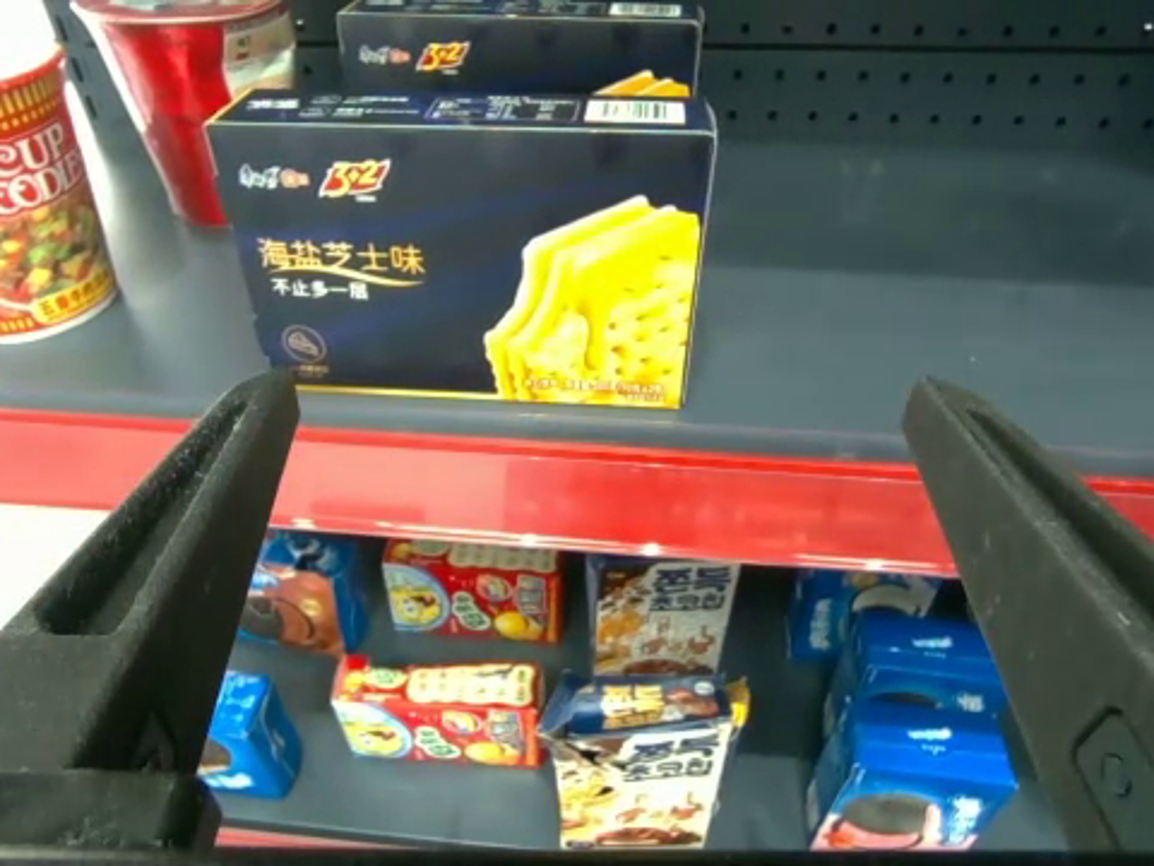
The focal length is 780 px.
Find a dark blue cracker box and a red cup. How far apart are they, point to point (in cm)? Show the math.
Dark blue cracker box: at (467, 46), depth ≈ 36.1 cm
Red cup: at (193, 49), depth ≈ 38.5 cm
Gap across the image ≈ 14.0 cm
Depth gap = 38.5 - 36.1 = 2.4 cm
Distance = sqrt(gap across the image^2 + depth gap^2) = sqrt(14.0^2 + 2.4^2) = 14.2 cm
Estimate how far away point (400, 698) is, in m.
0.608
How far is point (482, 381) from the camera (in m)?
0.325
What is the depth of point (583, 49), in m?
0.348
